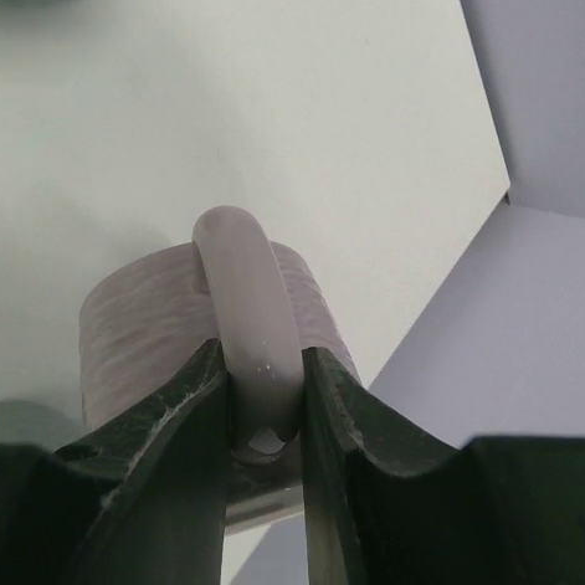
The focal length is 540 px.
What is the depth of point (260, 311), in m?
0.12
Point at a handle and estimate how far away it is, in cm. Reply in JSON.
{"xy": [239, 271], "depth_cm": 12.5}
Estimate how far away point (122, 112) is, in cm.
28.8
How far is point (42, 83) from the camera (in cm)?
25.8
